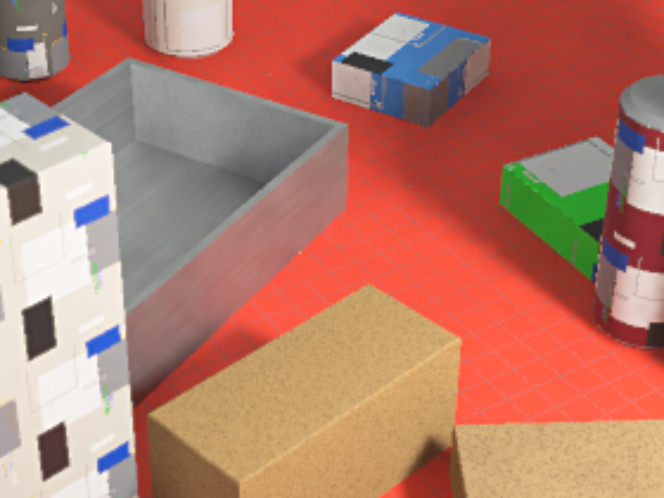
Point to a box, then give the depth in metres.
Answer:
(302, 435), 0.602 metres

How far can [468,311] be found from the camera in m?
0.774

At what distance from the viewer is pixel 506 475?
633 mm

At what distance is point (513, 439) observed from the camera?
0.651m

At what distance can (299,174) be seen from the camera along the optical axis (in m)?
0.787

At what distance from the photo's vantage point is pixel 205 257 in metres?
0.724

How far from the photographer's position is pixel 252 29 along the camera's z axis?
3.408ft

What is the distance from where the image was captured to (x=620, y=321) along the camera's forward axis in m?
0.742
